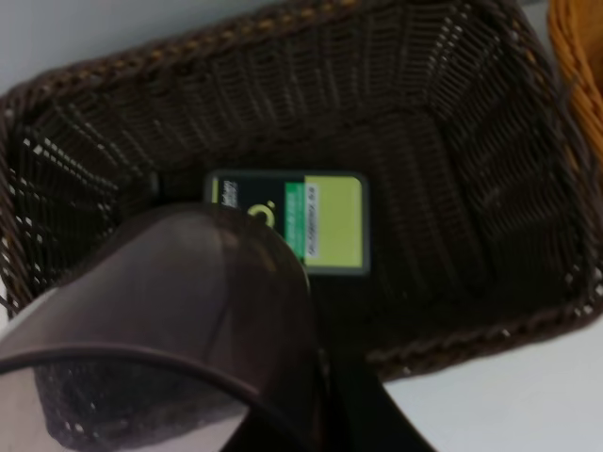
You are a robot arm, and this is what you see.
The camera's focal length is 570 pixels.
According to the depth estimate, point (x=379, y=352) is 29 cm from the camera.
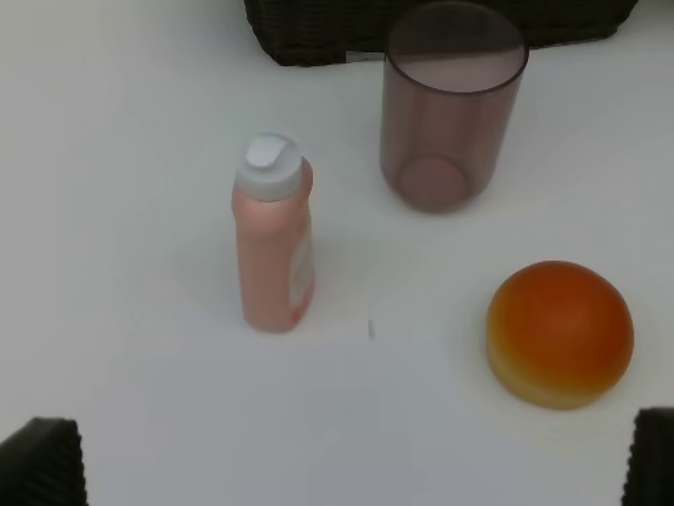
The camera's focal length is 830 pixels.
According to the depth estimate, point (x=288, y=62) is 53 cm from the camera.
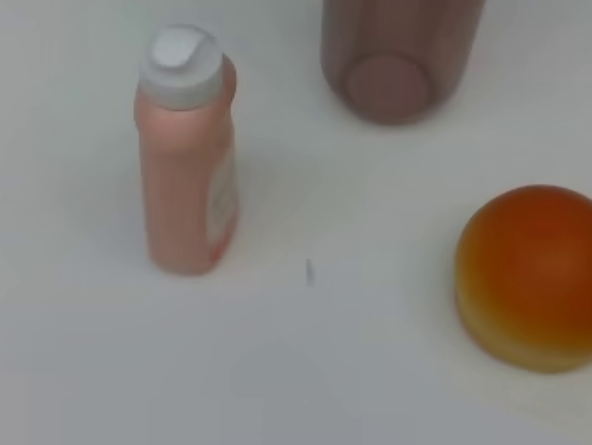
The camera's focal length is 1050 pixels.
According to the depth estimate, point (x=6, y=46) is 48 cm from the camera.
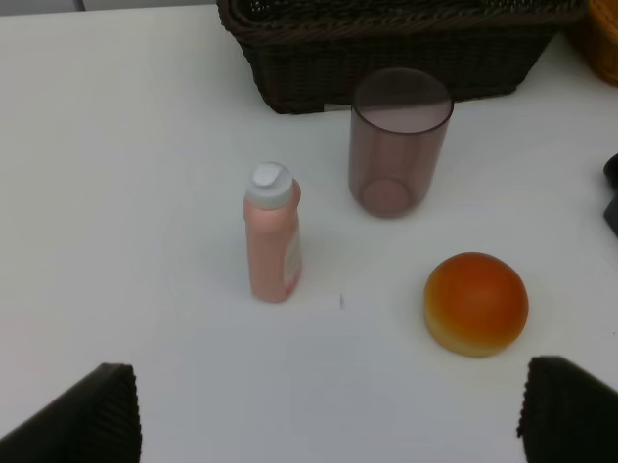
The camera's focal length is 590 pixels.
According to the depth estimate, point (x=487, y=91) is 54 cm from the camera.
